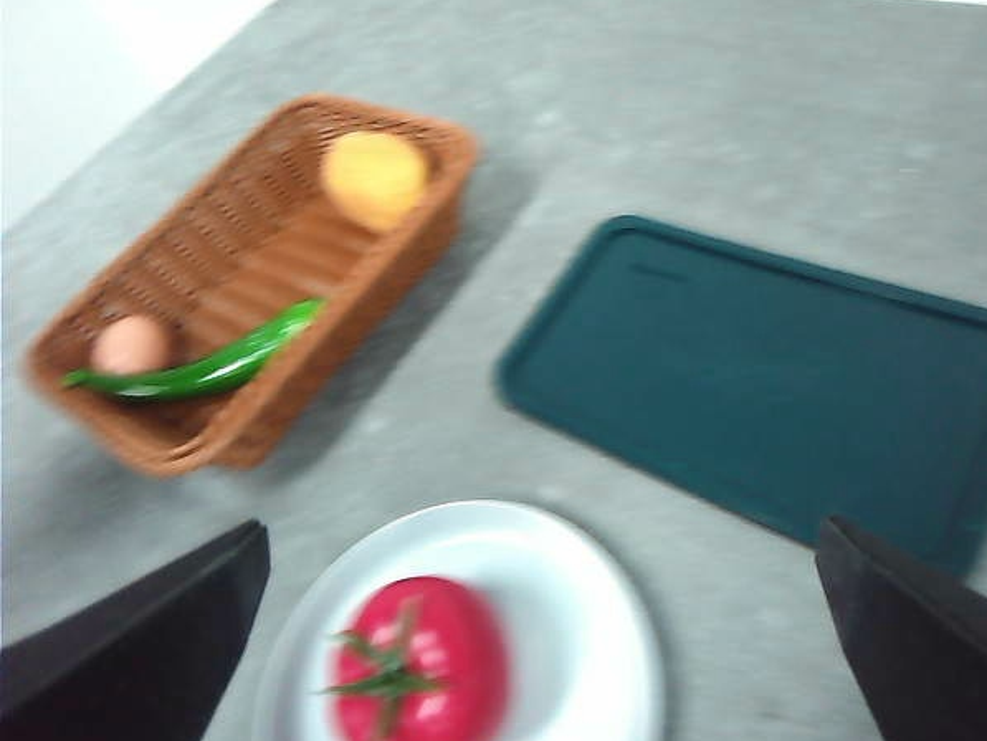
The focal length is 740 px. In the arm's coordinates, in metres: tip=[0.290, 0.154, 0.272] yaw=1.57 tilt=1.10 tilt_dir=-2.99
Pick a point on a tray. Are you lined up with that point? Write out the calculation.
Tray: pixel (776, 382)
Spot straight below the gripper: below the image
Offset right in the image ≈ 0.065 m
Offset up in the image ≈ 0.198 m
Image right, in the arm's axes = (cos(yaw), sin(yaw)) = (cos(1.57), sin(1.57)) = (0.001, 1.000)
Image up, in the arm's axes = (-sin(yaw), cos(yaw)) = (-1.000, 0.001)
Move = offset right * image right + offset up * image up = 0.065 * (0.001, 1.000) + 0.198 * (-1.000, 0.001) = (-0.198, 0.065) m
Goal = tip + move = (0.290, 0.154) + (-0.198, 0.065) = (0.092, 0.219) m
Distance to move = sqrt((-0.198)^2 + 0.065^2) = 0.208 m
Lined up (within 0.02 m)? 0.208 >= 0.02, so no
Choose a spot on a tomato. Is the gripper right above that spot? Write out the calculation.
Tomato: pixel (414, 665)
Spot straight below the gripper: below the image
Offset right in the image ≈ -0.104 m
Offset up in the image ≈ 0.046 m
Image right, in the arm's axes = (cos(yaw), sin(yaw)) = (cos(1.57), sin(1.57)) = (0.001, 1.000)
Image up, in the arm's axes = (-sin(yaw), cos(yaw)) = (-1.000, 0.001)
Move = offset right * image right + offset up * image up = -0.104 * (0.001, 1.000) + 0.046 * (-1.000, 0.001) = (-0.046, -0.104) m
Goal = tip + move = (0.290, 0.154) + (-0.046, -0.104) = (0.244, 0.050) m
Distance to move = sqrt((-0.046)^2 + (-0.104)^2) = 0.114 m
Lined up (within 0.02 m)? 0.114 >= 0.02, so no
